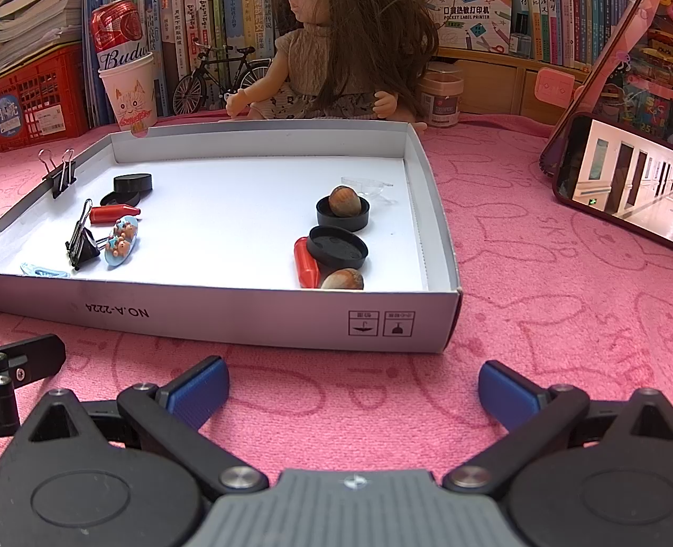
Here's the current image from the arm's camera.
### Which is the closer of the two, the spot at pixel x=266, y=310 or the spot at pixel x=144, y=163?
The spot at pixel x=266, y=310.

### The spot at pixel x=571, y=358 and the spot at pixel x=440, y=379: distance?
67 mm.

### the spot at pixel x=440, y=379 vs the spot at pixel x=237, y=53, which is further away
The spot at pixel x=237, y=53.

